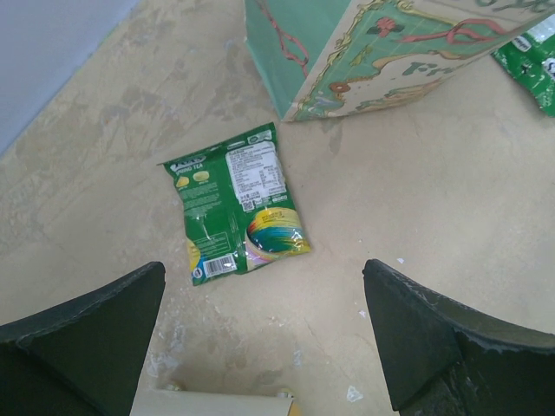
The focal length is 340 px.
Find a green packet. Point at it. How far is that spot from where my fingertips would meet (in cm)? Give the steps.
Where the fingertips would meet: pixel (263, 267), depth ≈ 14.8 cm
Green packet: pixel (244, 227), depth ≈ 36.8 cm
Forward = object depth − fingertip depth = 36.8 − 14.8 = 22.0 cm
Right of the fingertips ≈ -3.3 cm
Down from the fingertips ≈ -0.7 cm
Distance = √(forward² + right² + down²) = √(22.0² + (-3.3)² + (-0.7)²) = 22.3 cm
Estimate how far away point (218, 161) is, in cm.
38.5
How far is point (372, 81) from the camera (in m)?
0.284
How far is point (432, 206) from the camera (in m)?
0.375
